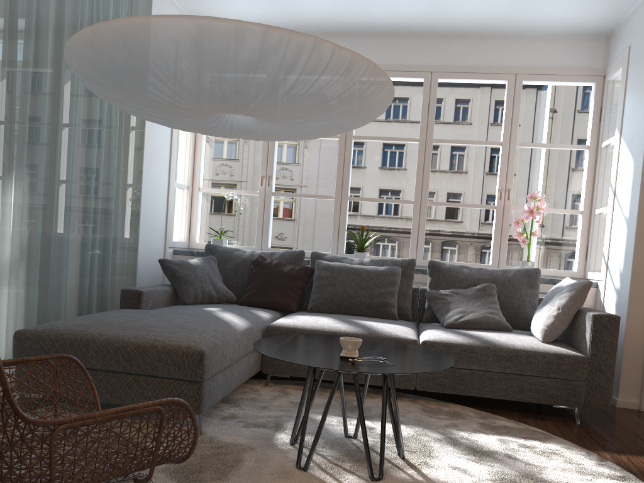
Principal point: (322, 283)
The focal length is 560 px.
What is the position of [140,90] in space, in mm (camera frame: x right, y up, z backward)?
(-731, 776, -2241)

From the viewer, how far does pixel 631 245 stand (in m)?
3.69

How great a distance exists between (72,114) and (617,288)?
3.72 metres

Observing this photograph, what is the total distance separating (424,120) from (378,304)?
70.2 inches

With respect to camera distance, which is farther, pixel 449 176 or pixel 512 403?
pixel 449 176

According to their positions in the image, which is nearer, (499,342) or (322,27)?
(499,342)

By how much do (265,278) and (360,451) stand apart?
1.96 meters

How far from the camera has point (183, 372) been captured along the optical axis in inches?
98.9

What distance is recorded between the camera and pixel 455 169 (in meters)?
57.0

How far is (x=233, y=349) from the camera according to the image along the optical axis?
2884 millimetres

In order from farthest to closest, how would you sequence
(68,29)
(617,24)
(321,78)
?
(617,24) > (68,29) > (321,78)

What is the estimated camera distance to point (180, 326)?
9.48 feet

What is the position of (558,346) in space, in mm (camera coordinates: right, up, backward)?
(1421, -377, -3338)

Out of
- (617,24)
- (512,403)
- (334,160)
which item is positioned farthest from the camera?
(334,160)

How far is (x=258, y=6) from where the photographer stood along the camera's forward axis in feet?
14.5

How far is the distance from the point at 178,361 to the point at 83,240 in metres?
1.43

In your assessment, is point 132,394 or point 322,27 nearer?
point 132,394

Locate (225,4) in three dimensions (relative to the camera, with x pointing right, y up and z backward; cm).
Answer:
(-77, 222, -442)

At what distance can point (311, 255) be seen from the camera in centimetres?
438

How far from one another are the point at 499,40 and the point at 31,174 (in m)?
3.74

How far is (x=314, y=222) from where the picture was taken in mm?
61415

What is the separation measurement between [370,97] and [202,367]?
4.56 feet

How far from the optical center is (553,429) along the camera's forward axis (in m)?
3.08
